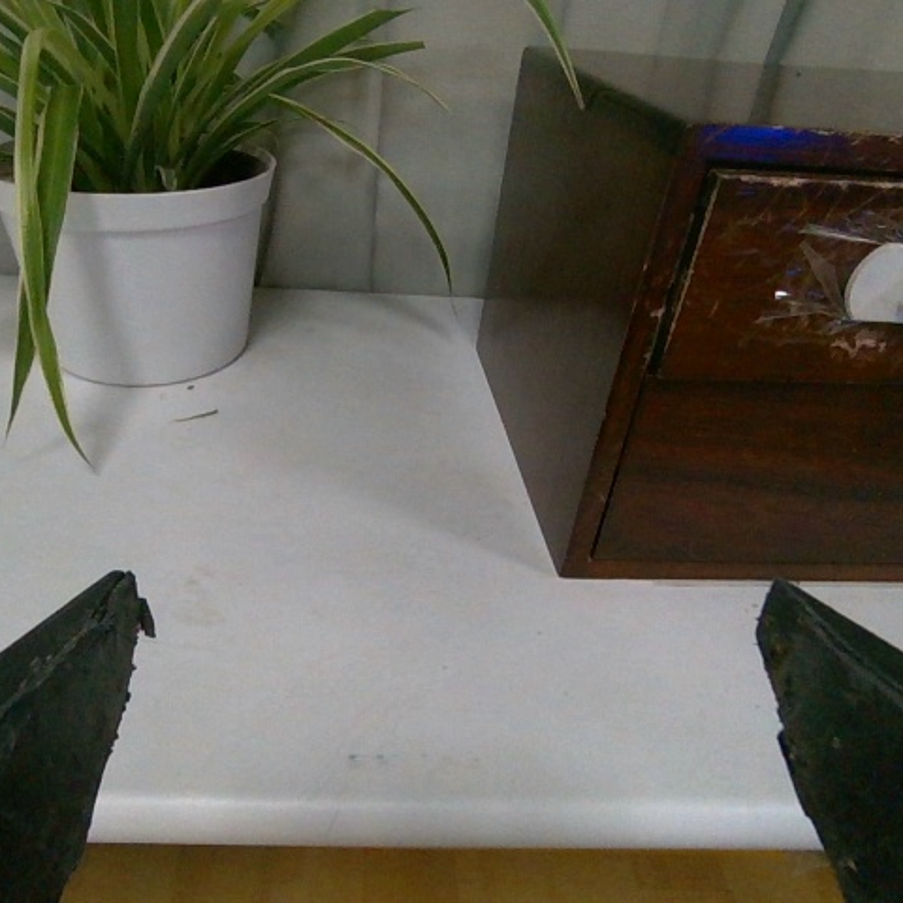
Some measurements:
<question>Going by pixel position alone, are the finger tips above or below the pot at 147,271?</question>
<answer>Below.</answer>
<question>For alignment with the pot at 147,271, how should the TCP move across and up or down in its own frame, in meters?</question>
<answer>Left 0.142 meters, then down 0.057 meters.</answer>
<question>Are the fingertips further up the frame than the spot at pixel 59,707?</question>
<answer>Yes.</answer>
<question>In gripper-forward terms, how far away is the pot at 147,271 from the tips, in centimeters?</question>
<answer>Approximately 35.9 centimeters.</answer>
